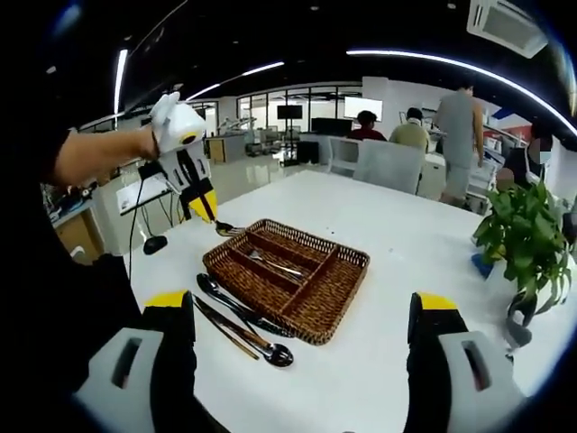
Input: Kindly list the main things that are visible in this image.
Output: A woven tray, several utensils, a white table, grippers with yellow tips, a leafy green plant, chairs, people and ceiling lights are visible.
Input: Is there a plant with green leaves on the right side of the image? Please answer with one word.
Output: Yes
Input: Which is closest to the camera between the wicker tray @ (347, 262) and pixel (323, 330)?
Output: pixel (323, 330)
Input: how far past pixel (235, 334) is the table @ (406, 225), depth-wise
Measure in centimetres.
Output: 36.6
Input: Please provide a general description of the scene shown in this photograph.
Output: The photograph shows a white table in an office-like room, with a brown woven tray divided into compartments and several utensils in and around it. A hand-held gripper with yellow tips is positioned near a utensil at the left, while the jaws of another gripper are visible at the bottom edge. In the background, several people are present among chairs and desks beneath linear ceiling lights.
